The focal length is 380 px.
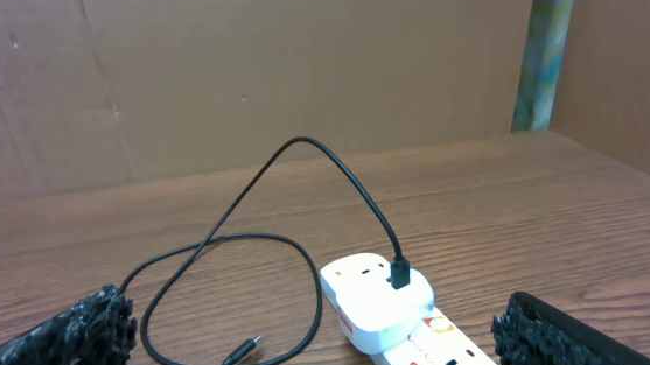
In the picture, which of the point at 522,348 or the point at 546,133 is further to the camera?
the point at 546,133

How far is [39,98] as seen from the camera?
0.53m

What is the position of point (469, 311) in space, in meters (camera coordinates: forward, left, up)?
(0.326, -0.124, -0.111)

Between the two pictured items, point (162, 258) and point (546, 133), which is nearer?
point (162, 258)

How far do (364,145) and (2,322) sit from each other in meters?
0.51

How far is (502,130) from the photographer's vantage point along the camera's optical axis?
694 millimetres

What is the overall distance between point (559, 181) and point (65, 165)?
2.382ft

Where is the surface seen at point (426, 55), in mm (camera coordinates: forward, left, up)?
(608, -165, 206)

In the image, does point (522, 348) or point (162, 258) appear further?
point (162, 258)

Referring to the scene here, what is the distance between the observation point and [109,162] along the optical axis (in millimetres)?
586

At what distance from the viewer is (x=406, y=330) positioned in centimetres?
27.0

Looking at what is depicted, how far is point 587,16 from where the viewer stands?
1.918ft

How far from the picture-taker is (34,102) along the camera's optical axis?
0.53 m

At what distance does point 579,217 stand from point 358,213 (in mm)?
257

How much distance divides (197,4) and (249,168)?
0.831ft

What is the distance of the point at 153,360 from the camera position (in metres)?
0.30

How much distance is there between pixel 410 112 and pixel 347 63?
0.14 m

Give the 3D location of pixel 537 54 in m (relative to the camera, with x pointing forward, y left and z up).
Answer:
(0.642, -0.365, 0.221)

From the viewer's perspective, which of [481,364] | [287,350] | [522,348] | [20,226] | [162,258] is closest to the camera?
[522,348]

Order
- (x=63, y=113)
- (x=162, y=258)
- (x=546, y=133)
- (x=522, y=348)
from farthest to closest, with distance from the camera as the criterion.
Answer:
(x=546, y=133)
(x=63, y=113)
(x=162, y=258)
(x=522, y=348)

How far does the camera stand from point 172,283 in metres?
0.38

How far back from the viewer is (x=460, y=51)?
615mm

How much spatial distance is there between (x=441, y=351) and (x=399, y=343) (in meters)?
0.03
